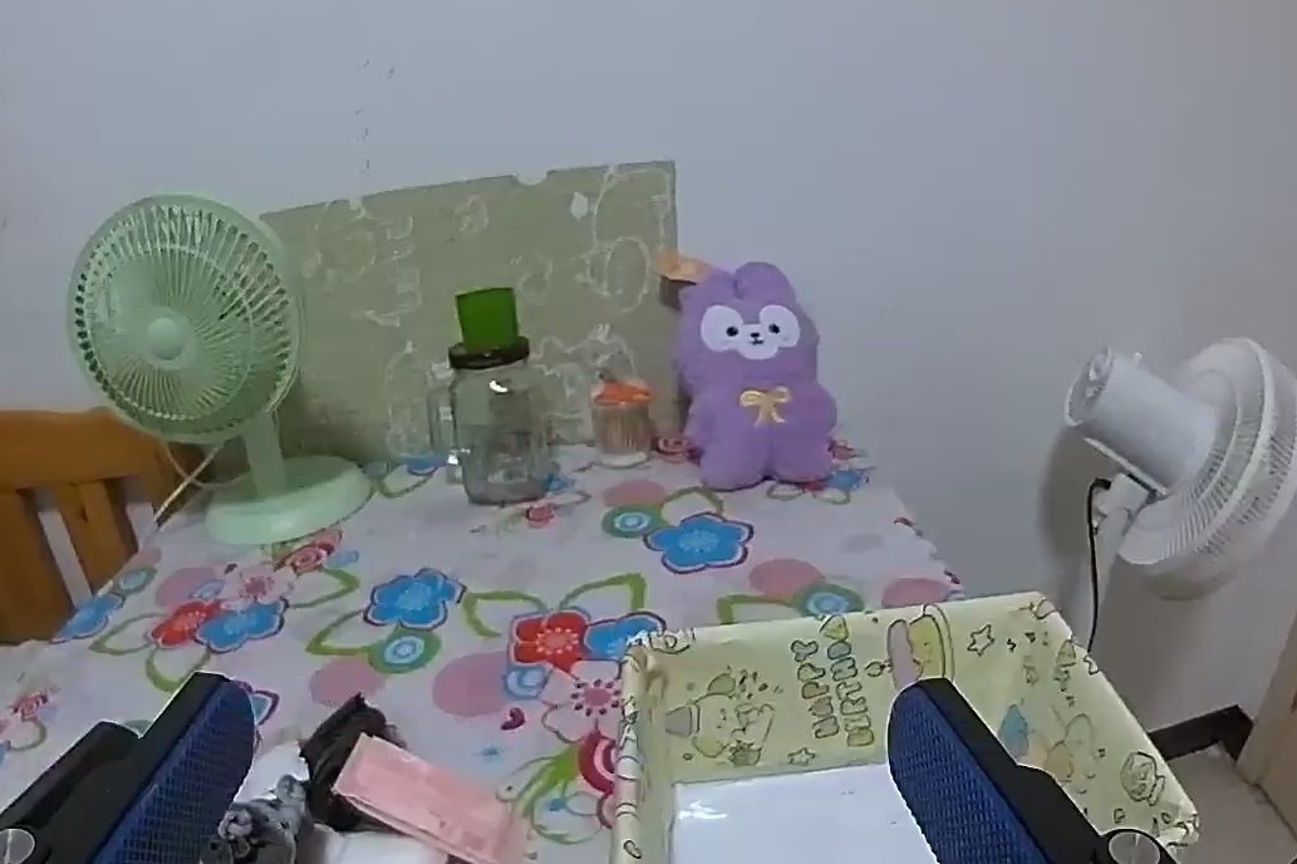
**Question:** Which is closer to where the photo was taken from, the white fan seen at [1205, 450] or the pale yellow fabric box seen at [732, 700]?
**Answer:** the pale yellow fabric box

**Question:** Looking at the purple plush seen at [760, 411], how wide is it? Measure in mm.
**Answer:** 120 mm

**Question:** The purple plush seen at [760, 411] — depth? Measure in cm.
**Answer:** 65.4 cm

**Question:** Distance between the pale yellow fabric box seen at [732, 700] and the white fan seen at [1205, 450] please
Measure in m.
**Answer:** 0.630 m

